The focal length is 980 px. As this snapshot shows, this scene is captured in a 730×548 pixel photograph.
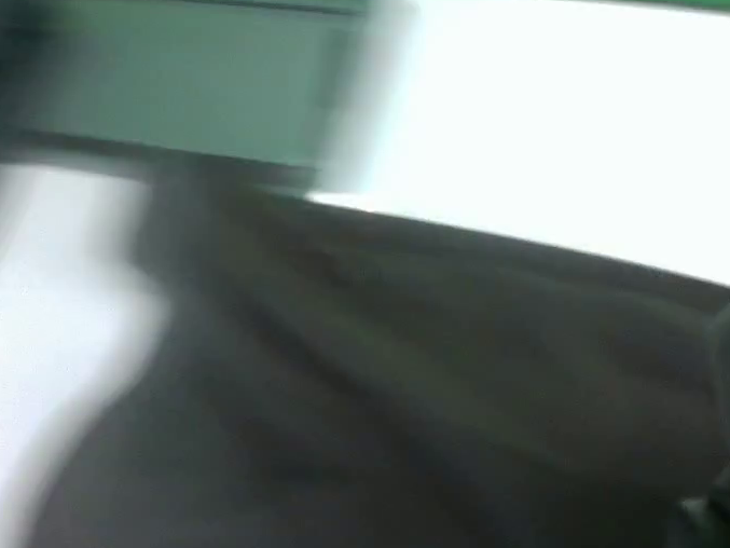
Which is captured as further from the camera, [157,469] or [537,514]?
[157,469]

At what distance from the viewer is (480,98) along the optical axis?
464 millimetres

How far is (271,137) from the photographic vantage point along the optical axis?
0.498m

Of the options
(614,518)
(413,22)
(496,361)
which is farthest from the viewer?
(413,22)

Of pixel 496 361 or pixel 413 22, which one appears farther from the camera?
pixel 413 22

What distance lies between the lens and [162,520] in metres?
0.443

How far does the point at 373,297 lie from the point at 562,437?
0.376 ft

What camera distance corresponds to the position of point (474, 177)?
0.450 meters

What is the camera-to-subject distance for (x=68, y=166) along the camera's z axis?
0.542m

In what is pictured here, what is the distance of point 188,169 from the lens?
0.510m

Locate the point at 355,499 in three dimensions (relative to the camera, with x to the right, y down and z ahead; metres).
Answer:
(-0.004, 0.092, 0.395)

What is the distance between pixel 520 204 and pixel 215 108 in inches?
6.92

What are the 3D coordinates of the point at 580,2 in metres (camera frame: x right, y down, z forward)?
(0.101, -0.127, 0.463)

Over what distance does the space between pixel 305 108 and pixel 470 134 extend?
0.089 meters

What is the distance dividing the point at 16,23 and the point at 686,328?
37.8cm

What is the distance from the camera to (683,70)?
430 mm

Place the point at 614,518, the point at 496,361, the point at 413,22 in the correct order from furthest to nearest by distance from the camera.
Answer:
1. the point at 413,22
2. the point at 496,361
3. the point at 614,518

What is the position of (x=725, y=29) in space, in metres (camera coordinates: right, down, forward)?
(0.158, -0.107, 0.430)

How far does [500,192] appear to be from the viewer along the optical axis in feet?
1.450

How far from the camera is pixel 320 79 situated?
0.499 meters

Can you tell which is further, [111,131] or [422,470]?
[111,131]

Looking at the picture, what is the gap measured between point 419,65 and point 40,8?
8.33 inches

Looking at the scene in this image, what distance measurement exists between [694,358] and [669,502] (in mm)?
61
